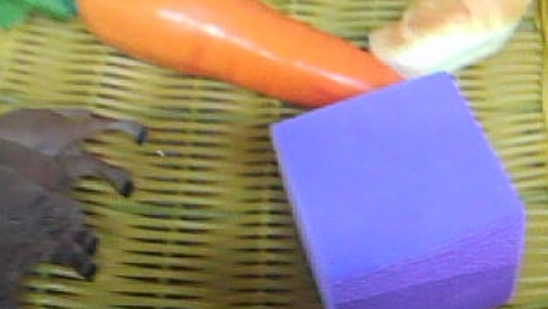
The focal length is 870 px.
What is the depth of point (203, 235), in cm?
30.0
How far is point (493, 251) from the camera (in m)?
0.252
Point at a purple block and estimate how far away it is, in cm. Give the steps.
Position in the image: (408, 215)
Endpoints: (304, 245), (505, 174)
Span in the image = sqrt((505 - 304)**2 + (245 - 174)**2) = 213 px
Physical span ~ 6.1 cm
Depth = focal length * physical span / span in the image = 870 * 6.1 / 213 = 24.9 cm
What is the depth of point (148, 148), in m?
0.316
